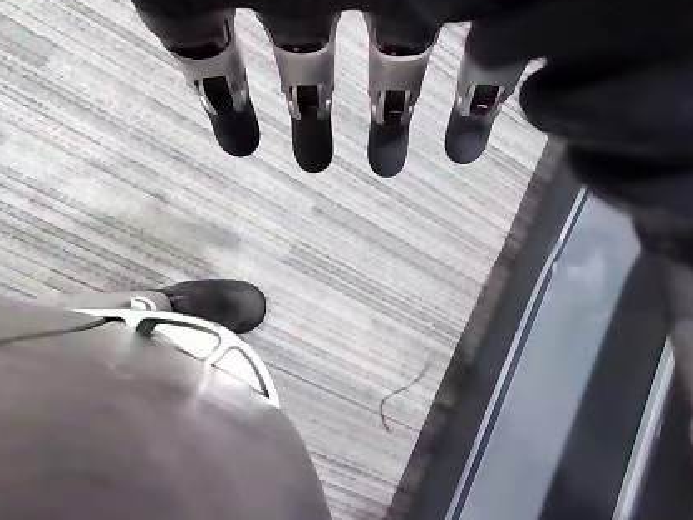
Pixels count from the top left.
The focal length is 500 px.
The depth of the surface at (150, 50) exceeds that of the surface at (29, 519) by 48.6 cm.
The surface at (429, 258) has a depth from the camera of 65.3 cm.
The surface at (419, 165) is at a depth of 65.7 cm.
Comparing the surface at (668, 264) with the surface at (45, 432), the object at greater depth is the surface at (45, 432).
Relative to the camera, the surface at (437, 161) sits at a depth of 66.4 cm.
